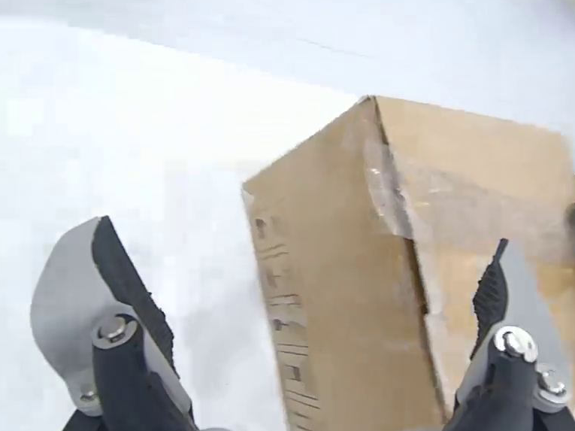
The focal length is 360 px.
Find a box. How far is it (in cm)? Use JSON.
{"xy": [377, 226], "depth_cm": 19.1}
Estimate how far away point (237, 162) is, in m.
0.31
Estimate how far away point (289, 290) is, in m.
0.27
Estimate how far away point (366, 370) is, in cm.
21.0
